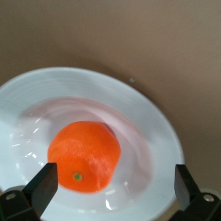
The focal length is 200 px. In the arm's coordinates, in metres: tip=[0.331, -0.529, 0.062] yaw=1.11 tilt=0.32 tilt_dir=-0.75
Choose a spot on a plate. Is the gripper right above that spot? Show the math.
Plate: at (132, 108)
Spot straight below the gripper: (123, 138)
Offset right in the picture ≈ 0.011 m
Offset up in the picture ≈ 0.043 m
Picture right, in the arm's axes = (cos(yaw), sin(yaw)) = (cos(1.11), sin(1.11)) = (0.445, 0.896)
Picture up, in the arm's axes = (-sin(yaw), cos(yaw)) = (-0.896, 0.445)
Move = offset right · picture right + offset up · picture up = 0.011 · (0.445, 0.896) + 0.043 · (-0.896, 0.445) = (-0.034, 0.029) m
Target = tip + move = (0.331, -0.529) + (-0.034, 0.029) = (0.297, -0.500) m
Distance to move = √((-0.034)² + 0.029²) = 0.045 m
Lined up (within 0.02 m)? 0.045 ≥ 0.02, so no
